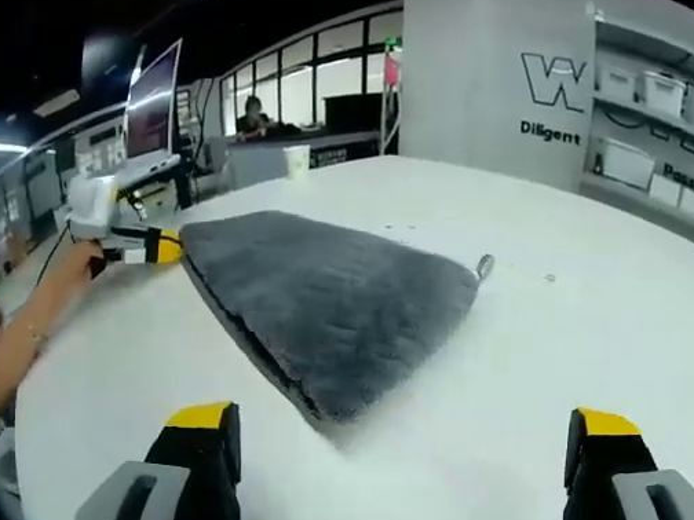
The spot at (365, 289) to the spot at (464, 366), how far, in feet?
0.3 feet
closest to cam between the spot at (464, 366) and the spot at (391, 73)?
the spot at (464, 366)
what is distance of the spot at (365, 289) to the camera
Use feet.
0.8 feet
